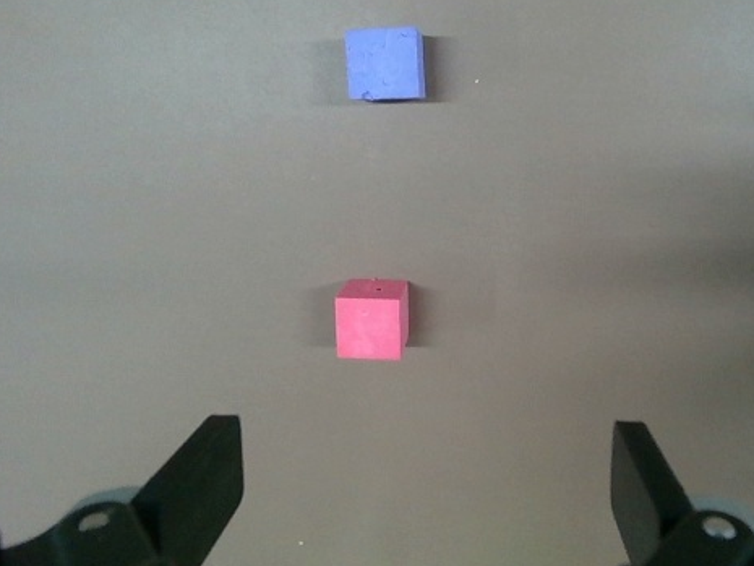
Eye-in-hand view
Relative to the end effector, the purple cube at pixel (385, 57) falls on the left.
Projected onto the approach axis, the distance from the fingertips to the red-pink cube at pixel (370, 305) comes to 40.6 cm.
Relative to the end effector, the red-pink cube at pixel (370, 305) falls on the left.
